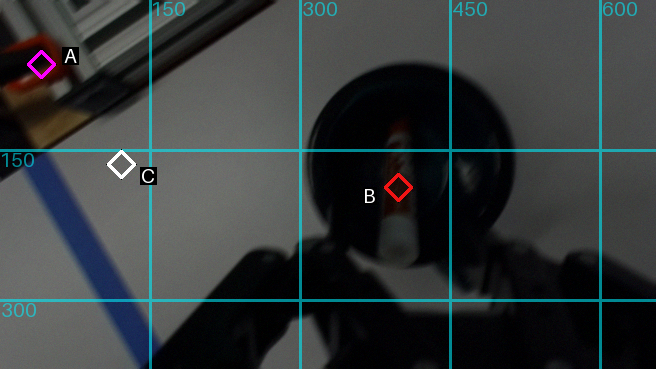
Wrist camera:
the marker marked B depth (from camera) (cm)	19
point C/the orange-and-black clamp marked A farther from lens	point C
